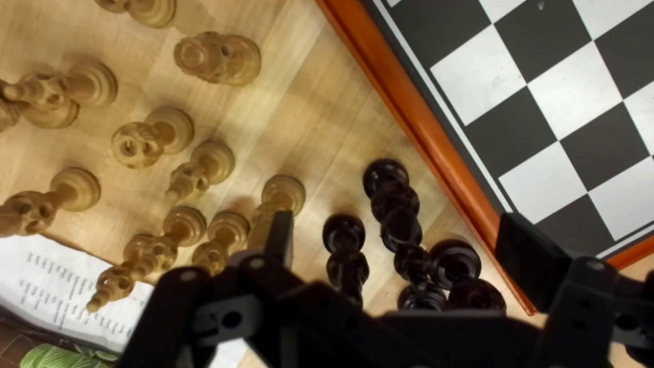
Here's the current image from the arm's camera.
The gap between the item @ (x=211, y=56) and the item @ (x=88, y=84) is 7.2 cm.
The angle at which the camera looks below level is 73 degrees.
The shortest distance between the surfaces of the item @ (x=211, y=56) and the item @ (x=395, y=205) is 9.0 cm.
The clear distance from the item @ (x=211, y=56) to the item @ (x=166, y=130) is 3.8 cm.
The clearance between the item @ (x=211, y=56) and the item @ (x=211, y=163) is 3.9 cm.
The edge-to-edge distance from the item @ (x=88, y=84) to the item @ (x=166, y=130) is 2.4 cm.
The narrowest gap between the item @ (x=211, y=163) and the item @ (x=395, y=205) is 8.6 cm.
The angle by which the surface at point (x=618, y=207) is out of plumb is 90 degrees.
